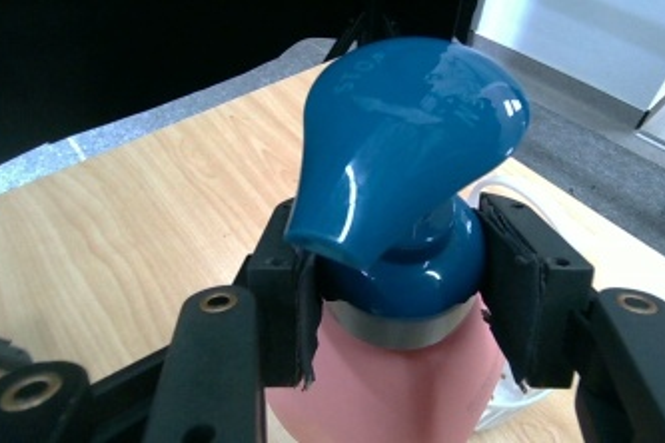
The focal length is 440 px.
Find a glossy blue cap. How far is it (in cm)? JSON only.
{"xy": [416, 118], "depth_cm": 6.1}
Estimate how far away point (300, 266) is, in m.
0.076
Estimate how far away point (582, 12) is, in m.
1.434
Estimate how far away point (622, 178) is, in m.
1.337
